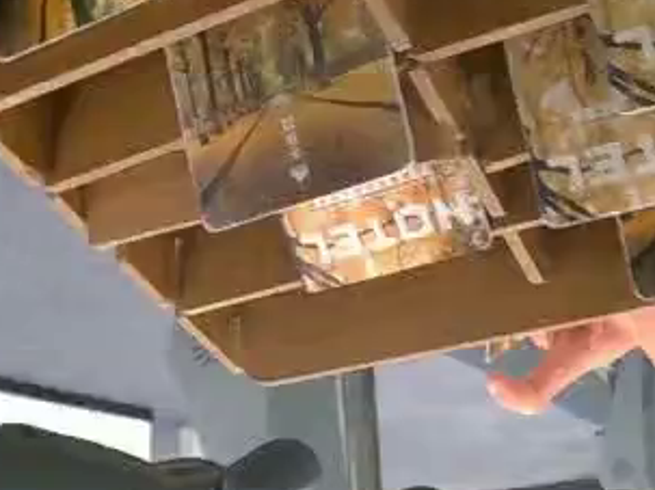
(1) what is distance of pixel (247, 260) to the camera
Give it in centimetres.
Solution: 26.8 centimetres
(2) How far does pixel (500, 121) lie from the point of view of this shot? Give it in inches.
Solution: 8.5 inches
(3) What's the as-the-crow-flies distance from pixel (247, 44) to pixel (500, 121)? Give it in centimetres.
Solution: 6.0 centimetres
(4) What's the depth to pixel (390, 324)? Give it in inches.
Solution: 10.3 inches
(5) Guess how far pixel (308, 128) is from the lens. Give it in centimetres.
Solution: 20.8 centimetres
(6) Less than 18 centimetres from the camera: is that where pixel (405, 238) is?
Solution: nope
